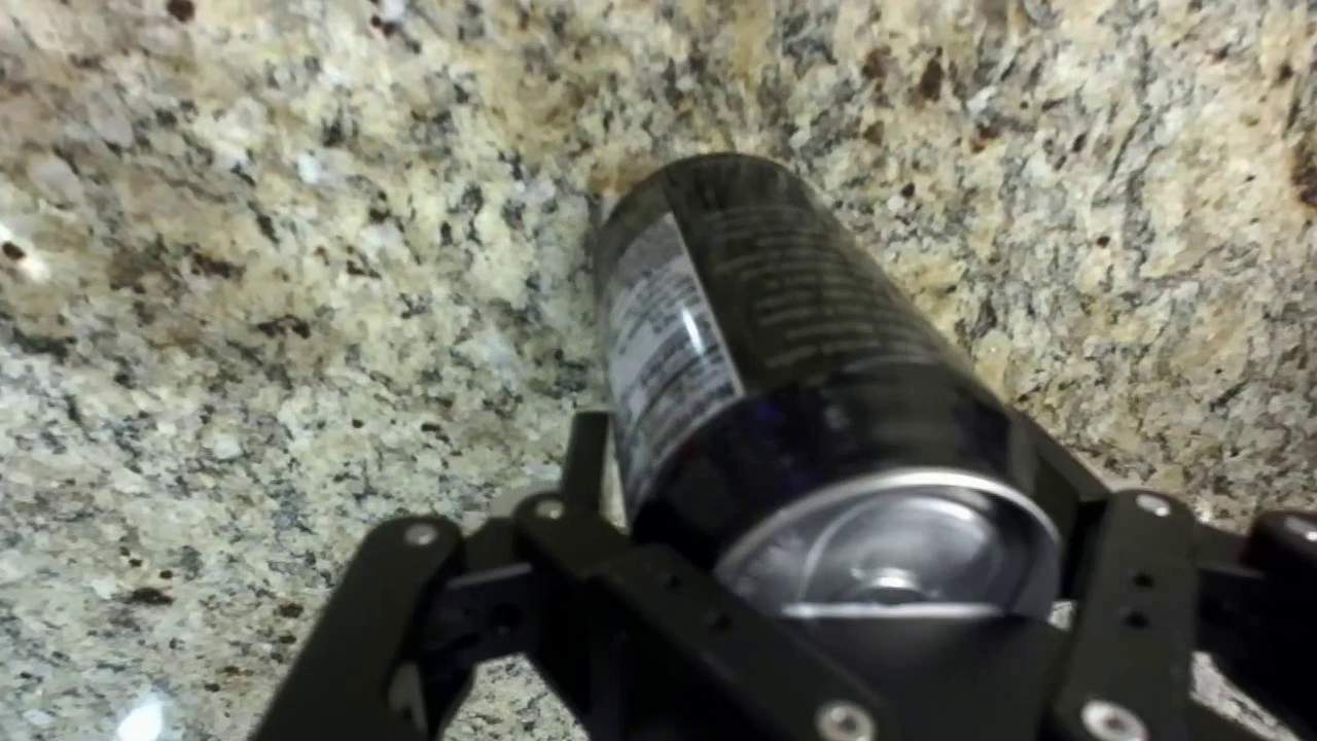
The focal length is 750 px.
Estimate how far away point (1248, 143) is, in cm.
21.2
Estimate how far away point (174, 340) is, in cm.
19.8
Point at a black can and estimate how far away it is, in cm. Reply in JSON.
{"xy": [829, 464], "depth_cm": 9.8}
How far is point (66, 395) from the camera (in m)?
0.20
